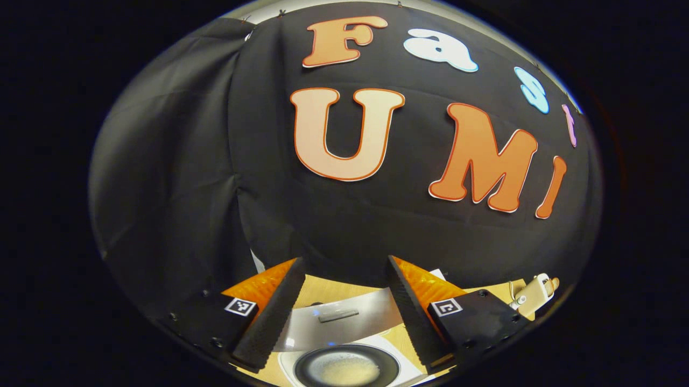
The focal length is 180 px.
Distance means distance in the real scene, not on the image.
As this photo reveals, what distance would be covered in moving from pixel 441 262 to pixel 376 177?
43.1cm

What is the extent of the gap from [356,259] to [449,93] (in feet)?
2.308

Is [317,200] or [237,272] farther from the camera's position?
[237,272]

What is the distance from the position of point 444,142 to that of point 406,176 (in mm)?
151

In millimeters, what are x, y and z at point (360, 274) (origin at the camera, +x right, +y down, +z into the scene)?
(66, 374, 658)

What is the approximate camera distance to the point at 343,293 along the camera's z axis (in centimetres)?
49.9

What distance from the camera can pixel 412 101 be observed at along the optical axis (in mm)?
354

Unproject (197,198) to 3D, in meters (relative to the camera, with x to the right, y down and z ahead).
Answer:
(-0.502, 0.008, 0.429)

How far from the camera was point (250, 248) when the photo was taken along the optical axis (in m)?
0.702

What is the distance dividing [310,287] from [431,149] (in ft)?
2.027

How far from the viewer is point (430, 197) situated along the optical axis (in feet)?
1.457

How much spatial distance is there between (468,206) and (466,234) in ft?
0.377

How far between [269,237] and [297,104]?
617 mm

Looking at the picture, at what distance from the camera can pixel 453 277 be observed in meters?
0.532

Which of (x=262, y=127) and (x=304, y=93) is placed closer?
(x=304, y=93)

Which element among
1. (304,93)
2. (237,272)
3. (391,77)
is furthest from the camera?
(237,272)

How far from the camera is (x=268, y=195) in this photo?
0.610 metres

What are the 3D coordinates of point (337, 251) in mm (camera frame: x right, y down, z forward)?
(-29, 244, 636)

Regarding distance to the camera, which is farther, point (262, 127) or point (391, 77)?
point (262, 127)

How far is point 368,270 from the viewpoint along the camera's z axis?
0.631 meters

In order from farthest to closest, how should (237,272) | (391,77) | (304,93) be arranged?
1. (237,272)
2. (304,93)
3. (391,77)

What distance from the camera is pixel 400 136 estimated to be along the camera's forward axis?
402 mm

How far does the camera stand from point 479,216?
16.46 inches
